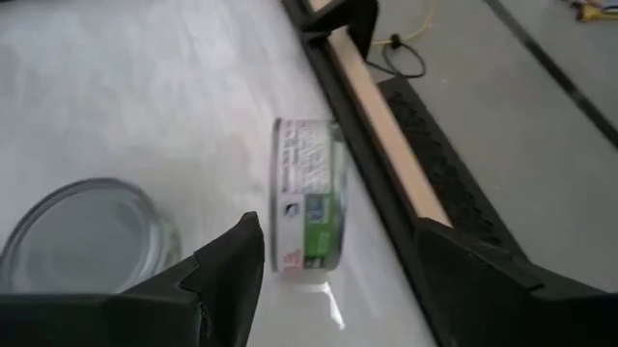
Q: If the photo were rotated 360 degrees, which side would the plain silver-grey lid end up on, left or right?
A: left
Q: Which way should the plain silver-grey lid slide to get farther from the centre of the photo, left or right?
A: left
